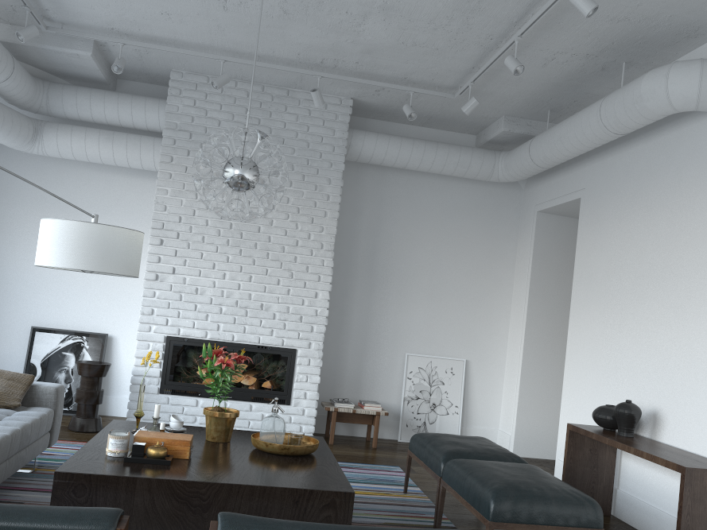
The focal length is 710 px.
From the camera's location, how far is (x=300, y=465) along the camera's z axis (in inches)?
143

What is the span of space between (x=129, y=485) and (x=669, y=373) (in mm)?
3366

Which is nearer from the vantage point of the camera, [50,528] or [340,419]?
[50,528]

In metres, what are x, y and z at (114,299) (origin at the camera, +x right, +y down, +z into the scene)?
(-2.28, 0.34, 6.77)

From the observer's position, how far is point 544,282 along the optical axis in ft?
23.0

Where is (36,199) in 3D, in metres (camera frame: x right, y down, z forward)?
(-2.99, -0.62, 6.72)

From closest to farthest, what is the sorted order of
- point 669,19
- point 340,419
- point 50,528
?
point 50,528, point 669,19, point 340,419

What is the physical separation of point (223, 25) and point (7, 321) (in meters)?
3.49

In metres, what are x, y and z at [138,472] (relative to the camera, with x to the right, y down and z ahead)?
(-0.96, 0.92, 3.14)

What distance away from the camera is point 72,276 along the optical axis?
6730mm

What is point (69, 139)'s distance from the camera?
20.8ft

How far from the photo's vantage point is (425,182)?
730cm

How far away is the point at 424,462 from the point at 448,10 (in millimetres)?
2910

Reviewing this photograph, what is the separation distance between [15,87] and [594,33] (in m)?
4.49

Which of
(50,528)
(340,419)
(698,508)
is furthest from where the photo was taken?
(340,419)

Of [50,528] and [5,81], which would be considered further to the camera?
[5,81]

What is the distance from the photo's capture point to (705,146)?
4454mm

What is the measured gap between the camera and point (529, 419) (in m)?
6.92

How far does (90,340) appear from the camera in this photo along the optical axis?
6.66 meters

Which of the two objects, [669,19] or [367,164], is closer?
[669,19]

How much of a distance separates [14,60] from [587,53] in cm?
438

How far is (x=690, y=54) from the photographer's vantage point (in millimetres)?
4749

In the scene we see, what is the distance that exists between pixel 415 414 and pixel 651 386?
9.31ft
